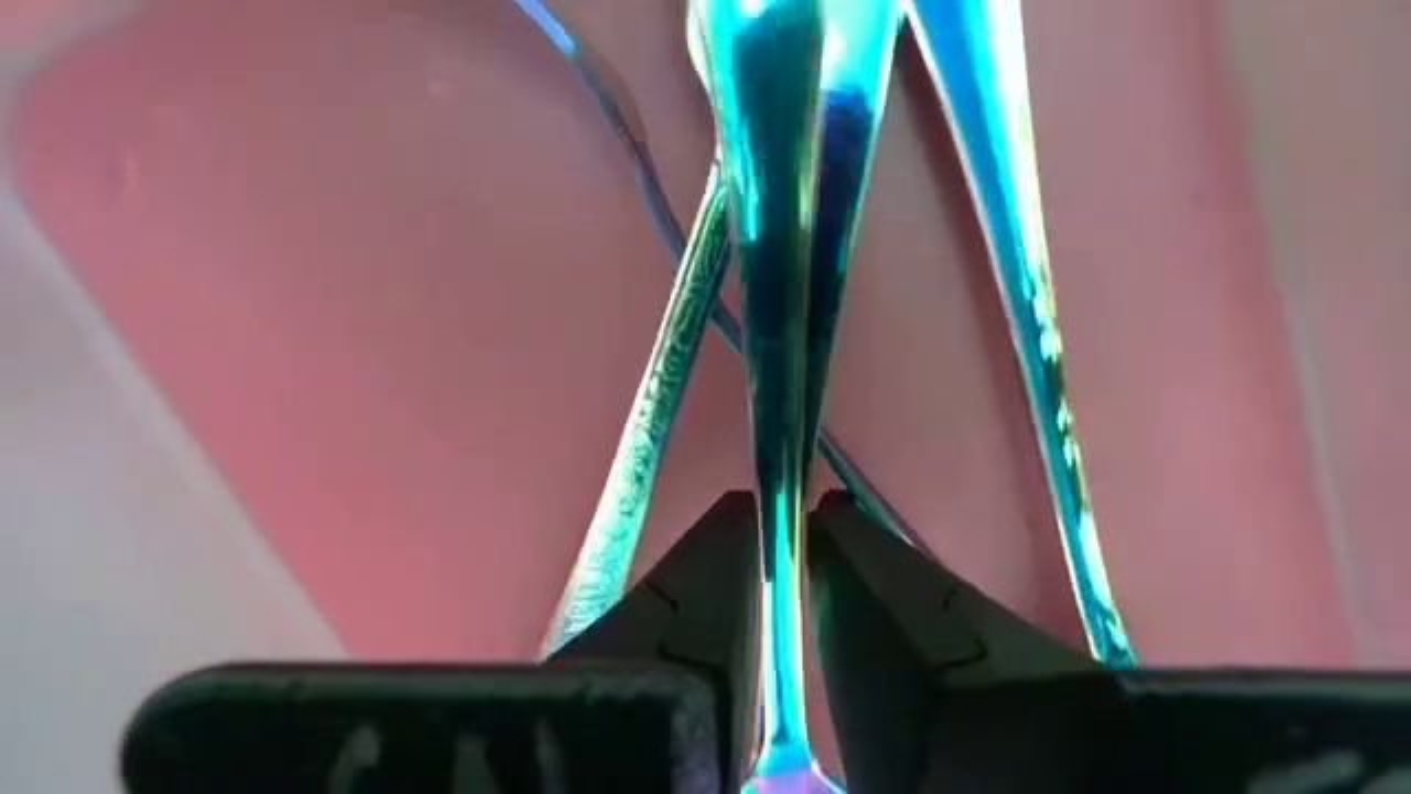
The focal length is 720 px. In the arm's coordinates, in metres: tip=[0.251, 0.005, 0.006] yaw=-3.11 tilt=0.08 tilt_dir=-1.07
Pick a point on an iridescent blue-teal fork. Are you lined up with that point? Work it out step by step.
Iridescent blue-teal fork: pixel (777, 263)
Spot straight below the gripper: (781, 497)
Error right in the picture: about -0.003 m
Error up in the picture: about 0.039 m
Picture right, in the arm's axes = (cos(yaw), sin(yaw)) = (cos(-3.11), sin(-3.11)) = (-1.000, -0.032)
Picture up, in the arm's axes = (-sin(yaw), cos(yaw)) = (0.032, -1.000)
Move = error right * picture right + error up * picture up = -0.003 * (-1.000, -0.032) + 0.039 * (0.032, -1.000) = (0.004, -0.039) m
Target = tip + move = (0.251, 0.005) + (0.004, -0.039) = (0.255, -0.034) m
Length of the move = sqrt(0.004^2 + (-0.039)^2) = 0.039 m
Lined up (within 0.02 m)? 0.039 >= 0.02, so no
